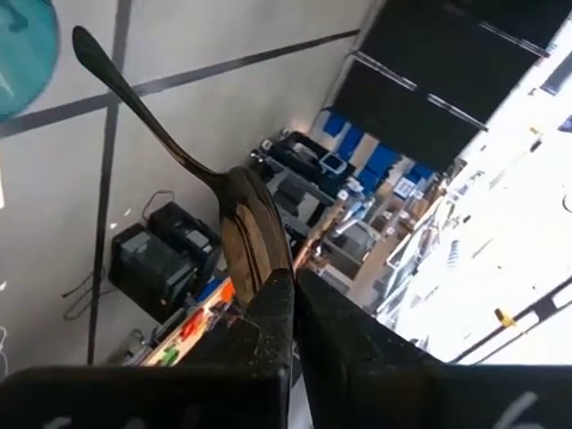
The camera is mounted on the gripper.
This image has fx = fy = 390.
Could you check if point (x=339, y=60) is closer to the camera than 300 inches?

yep

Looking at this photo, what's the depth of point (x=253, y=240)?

12.7 centimetres

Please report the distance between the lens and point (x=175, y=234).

259.0 centimetres

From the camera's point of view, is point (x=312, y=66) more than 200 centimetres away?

yep

